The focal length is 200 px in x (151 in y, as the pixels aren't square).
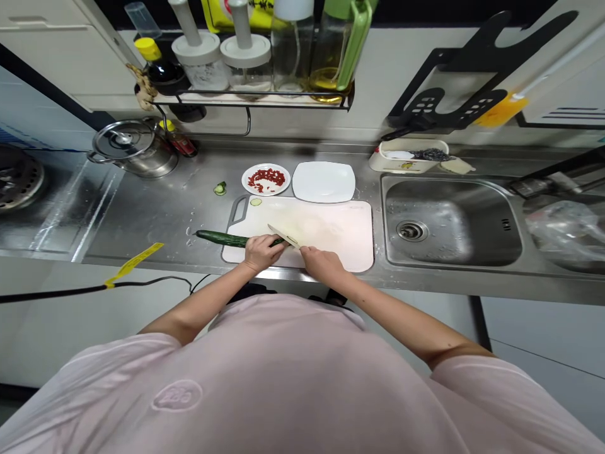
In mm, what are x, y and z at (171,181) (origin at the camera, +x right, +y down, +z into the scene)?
(-431, -197, 599)

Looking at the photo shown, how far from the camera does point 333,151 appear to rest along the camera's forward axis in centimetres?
65.8

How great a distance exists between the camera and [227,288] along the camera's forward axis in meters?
0.41

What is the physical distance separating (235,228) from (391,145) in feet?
1.86

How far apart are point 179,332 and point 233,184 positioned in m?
0.49

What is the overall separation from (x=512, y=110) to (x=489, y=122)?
3.7 centimetres

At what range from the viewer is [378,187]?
0.63m

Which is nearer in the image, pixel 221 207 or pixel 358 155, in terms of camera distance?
pixel 221 207

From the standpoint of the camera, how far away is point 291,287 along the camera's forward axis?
3.686 ft

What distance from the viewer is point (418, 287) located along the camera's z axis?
55.1 cm

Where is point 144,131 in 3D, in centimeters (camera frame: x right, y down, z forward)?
(-43.0, -34.5, 48.2)

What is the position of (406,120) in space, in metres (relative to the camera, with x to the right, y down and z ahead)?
(0.229, -0.318, 0.477)

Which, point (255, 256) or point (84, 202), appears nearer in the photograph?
point (255, 256)

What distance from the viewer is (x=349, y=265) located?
1.761 feet

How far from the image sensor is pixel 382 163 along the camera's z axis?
61.7cm

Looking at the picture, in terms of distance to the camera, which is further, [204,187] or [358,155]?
[358,155]

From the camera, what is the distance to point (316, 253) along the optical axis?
1.388ft

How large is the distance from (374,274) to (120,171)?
34.45 inches

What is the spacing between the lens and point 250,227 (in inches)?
21.43

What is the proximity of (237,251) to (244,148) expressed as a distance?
0.46m

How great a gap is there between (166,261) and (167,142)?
0.47 metres
